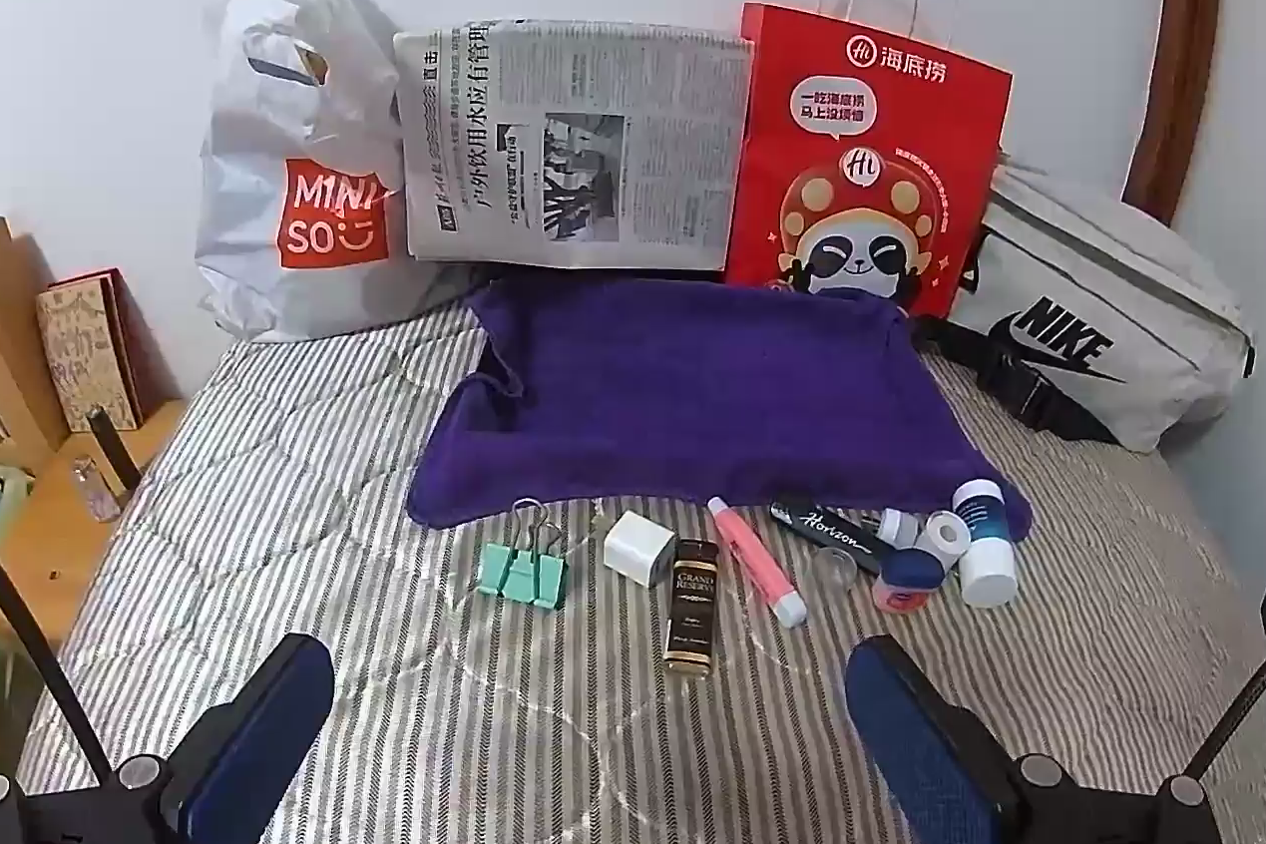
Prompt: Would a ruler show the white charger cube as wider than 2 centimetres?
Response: yes

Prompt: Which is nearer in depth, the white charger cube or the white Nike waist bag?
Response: Measured from the camera, the closer of the white charger cube and the white Nike waist bag is the white charger cube.

